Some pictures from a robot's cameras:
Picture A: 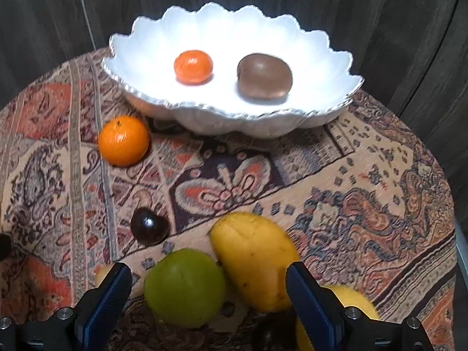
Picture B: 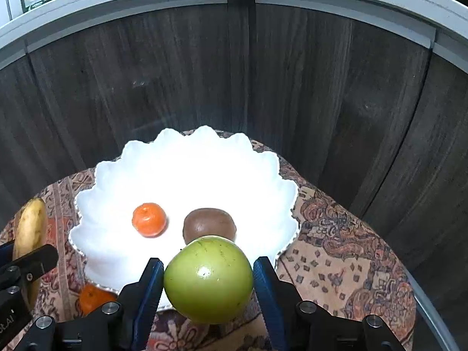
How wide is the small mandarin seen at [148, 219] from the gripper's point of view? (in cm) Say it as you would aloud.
five centimetres
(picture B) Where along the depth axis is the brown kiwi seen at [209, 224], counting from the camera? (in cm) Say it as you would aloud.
twenty-six centimetres
